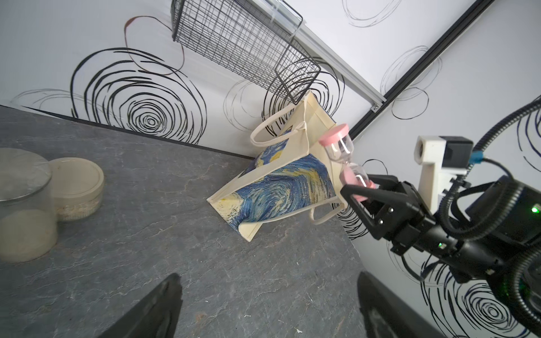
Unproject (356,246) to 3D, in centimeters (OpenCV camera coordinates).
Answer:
(37.9, 30.8, 81.6)

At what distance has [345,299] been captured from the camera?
56.8 centimetres

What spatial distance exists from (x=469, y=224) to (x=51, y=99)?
31.80 inches

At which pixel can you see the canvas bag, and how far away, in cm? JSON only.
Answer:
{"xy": [280, 187], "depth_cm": 45.1}

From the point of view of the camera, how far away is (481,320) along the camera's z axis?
0.523 meters

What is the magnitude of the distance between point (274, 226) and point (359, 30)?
23.63 inches

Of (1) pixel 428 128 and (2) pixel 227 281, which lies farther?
(1) pixel 428 128

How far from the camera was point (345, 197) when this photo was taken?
27.4 centimetres

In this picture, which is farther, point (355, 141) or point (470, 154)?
point (355, 141)

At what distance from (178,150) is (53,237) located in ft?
1.049

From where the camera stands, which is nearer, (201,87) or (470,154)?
(470,154)

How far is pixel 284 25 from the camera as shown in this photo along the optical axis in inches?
17.60

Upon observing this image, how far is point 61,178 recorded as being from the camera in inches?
11.69

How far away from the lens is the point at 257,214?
0.501 m

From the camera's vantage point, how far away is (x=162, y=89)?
1.665 feet

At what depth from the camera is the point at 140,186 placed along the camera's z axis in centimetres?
43.5

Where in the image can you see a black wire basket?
(246, 49)

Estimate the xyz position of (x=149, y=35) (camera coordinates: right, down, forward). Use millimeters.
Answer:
(-266, -284, 420)

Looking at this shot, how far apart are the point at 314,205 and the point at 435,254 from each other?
196 millimetres
